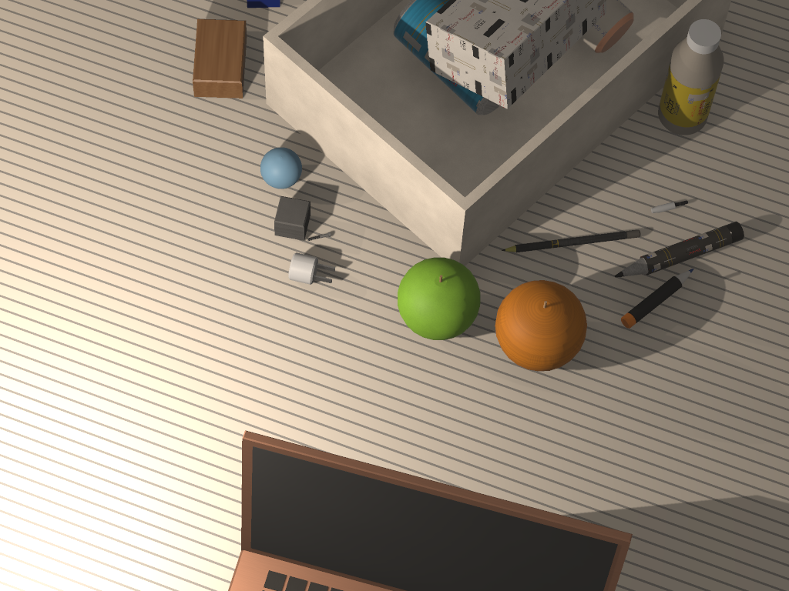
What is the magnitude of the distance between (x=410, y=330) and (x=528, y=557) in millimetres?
318

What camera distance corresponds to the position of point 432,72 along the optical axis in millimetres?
2196

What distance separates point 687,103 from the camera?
212.3 centimetres

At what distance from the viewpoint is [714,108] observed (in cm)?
219.0

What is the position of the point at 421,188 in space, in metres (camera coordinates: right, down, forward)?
(0.024, -0.098, 2.034)

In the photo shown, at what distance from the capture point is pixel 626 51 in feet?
7.260

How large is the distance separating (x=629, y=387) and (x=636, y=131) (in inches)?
10.79

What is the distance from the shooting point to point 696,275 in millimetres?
2106

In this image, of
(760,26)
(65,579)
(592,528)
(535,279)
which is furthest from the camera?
(760,26)

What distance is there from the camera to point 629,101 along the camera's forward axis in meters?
2.146

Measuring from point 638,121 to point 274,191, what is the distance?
36.3cm

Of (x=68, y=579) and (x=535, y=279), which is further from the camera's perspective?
(x=535, y=279)

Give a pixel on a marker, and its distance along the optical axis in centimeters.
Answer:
[654,299], 207.9 centimeters

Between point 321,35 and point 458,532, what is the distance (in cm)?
55.9

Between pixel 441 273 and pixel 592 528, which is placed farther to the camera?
pixel 441 273

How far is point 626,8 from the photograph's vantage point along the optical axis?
217.9 centimetres

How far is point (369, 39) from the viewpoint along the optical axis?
87.05 inches

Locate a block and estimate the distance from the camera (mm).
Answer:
(292, 218), 2089 mm

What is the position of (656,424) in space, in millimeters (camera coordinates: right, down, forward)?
(239, 118, 2037)
